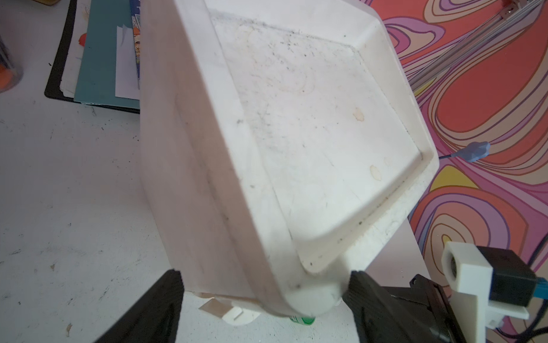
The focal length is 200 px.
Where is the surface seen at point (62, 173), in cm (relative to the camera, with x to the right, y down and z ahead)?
(-26.6, 0.2, 24.5)

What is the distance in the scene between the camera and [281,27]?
179 millimetres

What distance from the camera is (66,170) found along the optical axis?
9.77 inches

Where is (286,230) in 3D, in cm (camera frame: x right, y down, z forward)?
(0.5, 2.4, 8.4)

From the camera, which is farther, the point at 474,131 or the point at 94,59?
the point at 474,131

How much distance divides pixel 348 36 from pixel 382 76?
2.52 inches

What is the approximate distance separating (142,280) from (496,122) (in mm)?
869

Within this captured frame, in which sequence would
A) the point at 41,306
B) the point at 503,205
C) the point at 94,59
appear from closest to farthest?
the point at 41,306, the point at 94,59, the point at 503,205

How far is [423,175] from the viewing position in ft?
0.645

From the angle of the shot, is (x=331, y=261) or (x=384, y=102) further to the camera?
(x=384, y=102)

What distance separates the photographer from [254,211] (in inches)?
3.11

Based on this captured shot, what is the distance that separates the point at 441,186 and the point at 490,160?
0.424ft

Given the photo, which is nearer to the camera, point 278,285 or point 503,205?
point 278,285

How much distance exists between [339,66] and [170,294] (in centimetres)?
23.3

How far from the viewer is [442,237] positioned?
631 millimetres

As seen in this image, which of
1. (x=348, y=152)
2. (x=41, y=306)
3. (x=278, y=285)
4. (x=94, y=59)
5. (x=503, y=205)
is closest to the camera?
(x=278, y=285)

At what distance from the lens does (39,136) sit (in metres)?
0.247

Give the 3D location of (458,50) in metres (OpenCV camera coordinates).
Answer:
(0.568, -0.349, 0.615)

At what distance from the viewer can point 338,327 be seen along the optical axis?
1.187 feet

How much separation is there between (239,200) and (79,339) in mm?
271

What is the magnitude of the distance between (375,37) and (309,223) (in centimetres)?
25.7

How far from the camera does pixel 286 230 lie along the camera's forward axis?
0.084m

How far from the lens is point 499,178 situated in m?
0.539
